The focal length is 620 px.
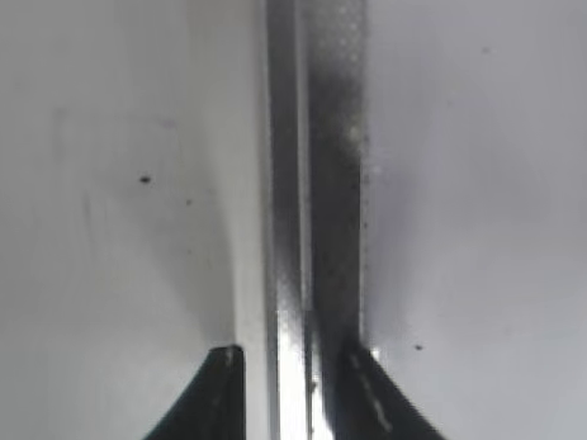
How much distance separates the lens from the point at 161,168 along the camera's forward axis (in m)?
0.105

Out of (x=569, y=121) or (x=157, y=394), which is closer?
(x=569, y=121)

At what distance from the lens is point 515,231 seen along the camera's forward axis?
0.347 feet

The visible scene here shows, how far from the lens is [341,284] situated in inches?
4.26

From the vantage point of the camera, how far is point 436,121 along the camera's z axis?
99 mm

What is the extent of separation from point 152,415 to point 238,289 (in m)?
0.036

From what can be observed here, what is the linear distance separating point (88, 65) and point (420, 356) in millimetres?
76

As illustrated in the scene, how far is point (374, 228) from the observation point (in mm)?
105

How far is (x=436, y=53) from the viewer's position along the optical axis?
0.315 ft

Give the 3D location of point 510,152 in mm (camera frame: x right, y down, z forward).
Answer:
(34, -11, 101)

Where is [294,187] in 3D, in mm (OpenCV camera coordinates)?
(0, -5, 104)

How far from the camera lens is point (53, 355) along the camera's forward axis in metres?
0.119

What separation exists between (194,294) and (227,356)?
13 mm

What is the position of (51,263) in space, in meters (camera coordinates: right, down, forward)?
(-0.044, 0.008, 0.112)

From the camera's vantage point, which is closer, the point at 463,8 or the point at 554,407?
the point at 463,8

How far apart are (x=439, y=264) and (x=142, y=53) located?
0.060 meters

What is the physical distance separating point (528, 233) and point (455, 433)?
0.137 ft

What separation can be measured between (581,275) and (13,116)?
3.92 inches

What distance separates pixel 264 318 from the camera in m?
0.112

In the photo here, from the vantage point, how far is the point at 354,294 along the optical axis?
109mm
